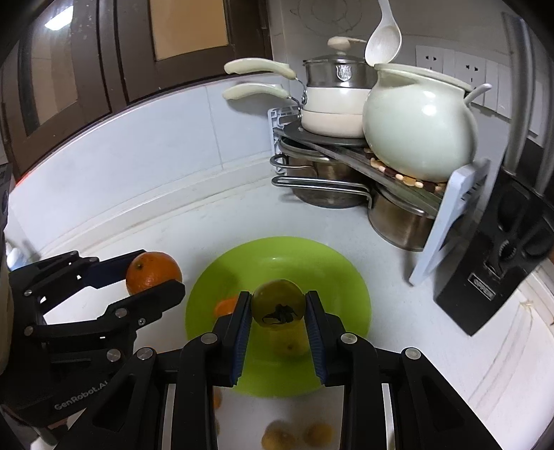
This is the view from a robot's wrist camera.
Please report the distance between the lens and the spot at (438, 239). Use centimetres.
18
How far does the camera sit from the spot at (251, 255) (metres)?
0.31
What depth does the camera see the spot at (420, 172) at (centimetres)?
20
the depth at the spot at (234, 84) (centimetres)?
39
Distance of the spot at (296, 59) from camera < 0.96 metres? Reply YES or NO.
YES.
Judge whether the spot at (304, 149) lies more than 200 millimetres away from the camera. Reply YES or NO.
YES.
